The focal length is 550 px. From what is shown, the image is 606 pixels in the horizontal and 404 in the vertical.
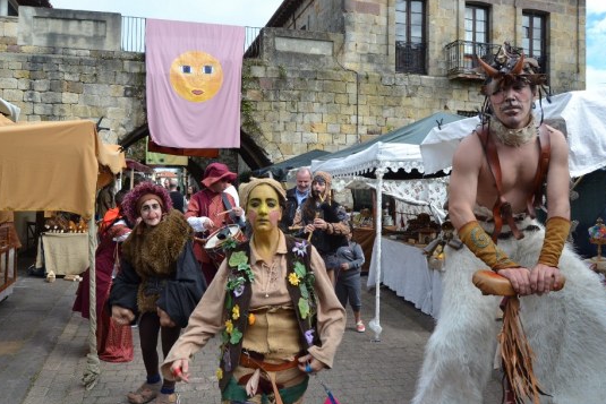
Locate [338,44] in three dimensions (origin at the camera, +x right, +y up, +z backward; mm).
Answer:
(1020, 4566, -15831)

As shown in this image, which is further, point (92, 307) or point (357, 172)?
point (357, 172)

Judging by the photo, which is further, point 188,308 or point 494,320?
point 188,308

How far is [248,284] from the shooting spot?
249 centimetres

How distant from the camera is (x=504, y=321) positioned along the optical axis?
213cm

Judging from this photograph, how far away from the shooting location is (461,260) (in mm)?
2484

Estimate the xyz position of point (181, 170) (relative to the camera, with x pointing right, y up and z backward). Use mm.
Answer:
(-10835, 2838, -49075)

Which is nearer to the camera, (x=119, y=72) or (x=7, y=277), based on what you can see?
(x=7, y=277)

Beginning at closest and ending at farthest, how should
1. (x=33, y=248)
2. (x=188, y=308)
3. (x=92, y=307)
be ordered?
(x=188, y=308)
(x=92, y=307)
(x=33, y=248)

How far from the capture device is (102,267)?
17.9ft

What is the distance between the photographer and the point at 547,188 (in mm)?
2409

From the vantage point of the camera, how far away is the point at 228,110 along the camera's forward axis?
14.7 metres

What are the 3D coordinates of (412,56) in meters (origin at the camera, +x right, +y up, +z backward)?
(3.38, 4.49, -16.75)

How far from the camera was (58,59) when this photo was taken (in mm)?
14366

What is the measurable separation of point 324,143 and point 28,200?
1185 cm

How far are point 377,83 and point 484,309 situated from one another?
47.4ft

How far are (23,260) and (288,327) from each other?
12.2 m

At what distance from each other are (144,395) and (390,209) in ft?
33.9

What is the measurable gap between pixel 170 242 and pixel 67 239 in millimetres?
7661

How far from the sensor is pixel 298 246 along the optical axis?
8.68 feet

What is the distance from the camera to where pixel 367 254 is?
1075 cm

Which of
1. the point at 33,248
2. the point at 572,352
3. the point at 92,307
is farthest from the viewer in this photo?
the point at 33,248

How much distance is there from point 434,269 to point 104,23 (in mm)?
11918
